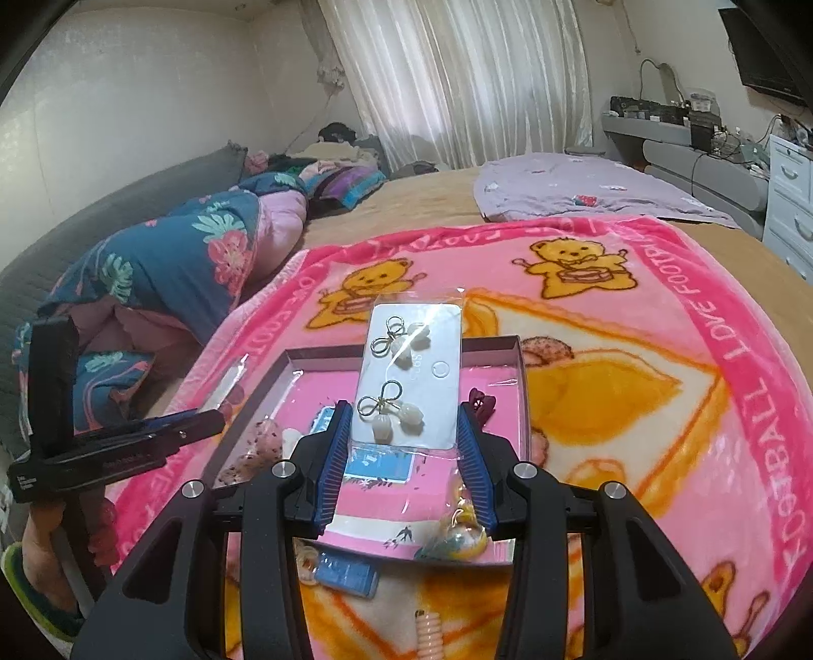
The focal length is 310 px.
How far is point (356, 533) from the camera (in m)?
0.216
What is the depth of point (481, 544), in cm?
17.8
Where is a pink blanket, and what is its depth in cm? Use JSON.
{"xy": [661, 366], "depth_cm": 25.3}
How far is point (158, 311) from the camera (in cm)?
45.3
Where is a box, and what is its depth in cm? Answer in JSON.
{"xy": [522, 386], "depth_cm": 27.1}
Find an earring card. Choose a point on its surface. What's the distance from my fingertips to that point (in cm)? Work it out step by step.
Where the fingertips would meet: pixel (406, 419), depth ≈ 12.9 cm
Earring card: pixel (409, 386), depth ≈ 12.0 cm
Forward = object depth - fingertip depth = 12.0 - 12.9 = -0.9 cm
Right of the fingertips ≈ 0.1 cm
Down from the fingertips ≈ -1.6 cm
Distance = sqrt(forward^2 + right^2 + down^2) = sqrt((-0.9)^2 + 0.1^2 + (-1.6)^2) = 1.8 cm
